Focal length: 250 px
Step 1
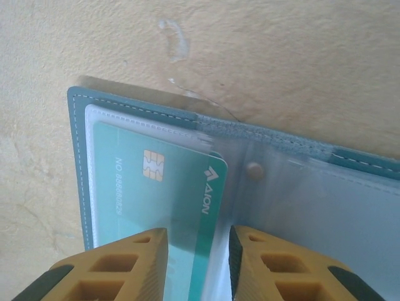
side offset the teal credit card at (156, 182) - Left 0.7 inches
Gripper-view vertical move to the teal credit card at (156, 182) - Up
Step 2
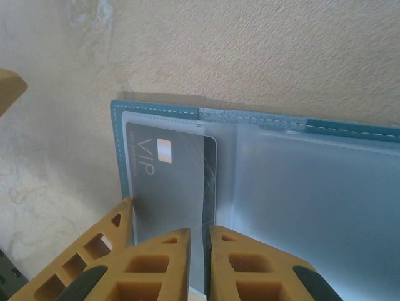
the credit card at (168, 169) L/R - Left
